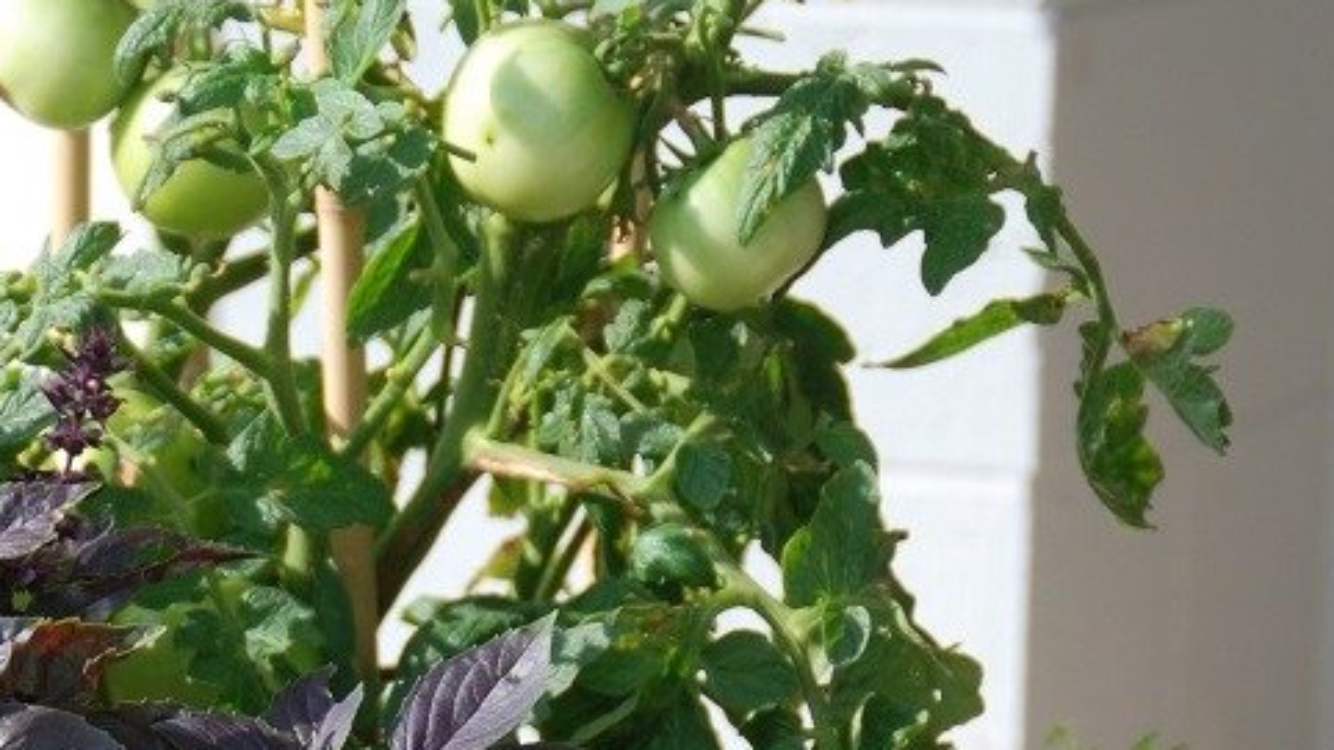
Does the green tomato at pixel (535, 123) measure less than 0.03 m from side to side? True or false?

False.

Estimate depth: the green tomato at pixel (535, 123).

1.23 m from the camera.

